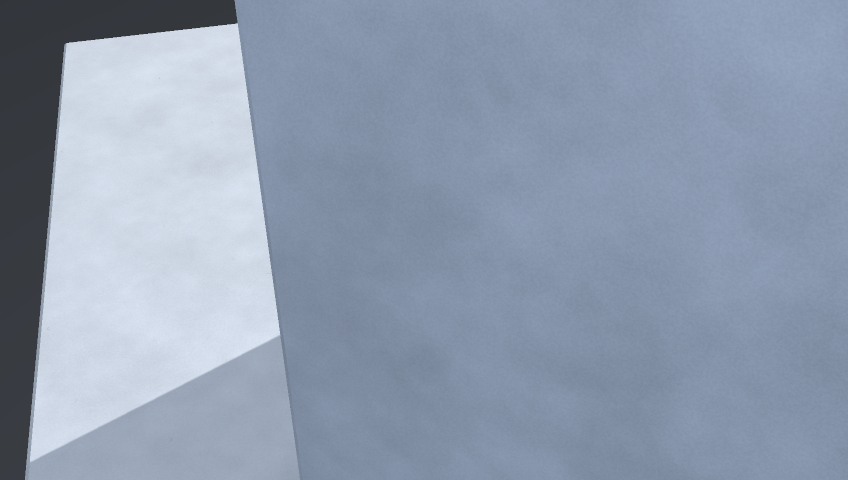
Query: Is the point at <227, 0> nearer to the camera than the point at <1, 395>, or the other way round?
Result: The point at <1, 395>
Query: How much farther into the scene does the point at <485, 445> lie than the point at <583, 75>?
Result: About 0.102 metres
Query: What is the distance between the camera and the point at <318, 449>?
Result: About 0.470 metres
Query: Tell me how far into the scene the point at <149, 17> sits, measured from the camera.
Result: About 2.665 metres
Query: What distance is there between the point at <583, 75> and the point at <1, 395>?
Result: About 1.609 metres
